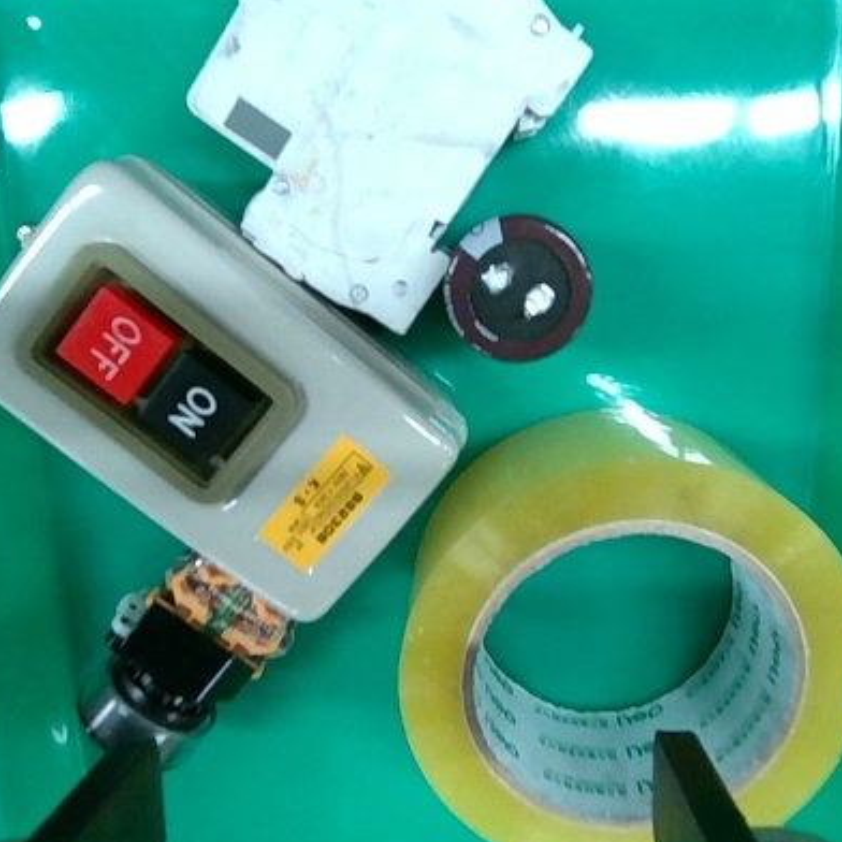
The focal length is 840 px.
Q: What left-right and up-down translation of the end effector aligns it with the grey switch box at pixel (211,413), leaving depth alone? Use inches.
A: Left 1.7 inches / up 2.6 inches
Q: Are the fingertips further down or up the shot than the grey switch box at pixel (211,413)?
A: Down
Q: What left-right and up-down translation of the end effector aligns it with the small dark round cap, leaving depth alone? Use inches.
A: Right 0.8 inches / up 3.6 inches
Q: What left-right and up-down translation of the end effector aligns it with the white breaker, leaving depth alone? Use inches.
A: Left 0.2 inches / up 5.1 inches
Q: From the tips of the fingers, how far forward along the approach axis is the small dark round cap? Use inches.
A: About 0.6 inches
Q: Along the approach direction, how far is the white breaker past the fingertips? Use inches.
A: About 0.9 inches
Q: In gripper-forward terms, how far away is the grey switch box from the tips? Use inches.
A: About 0.5 inches
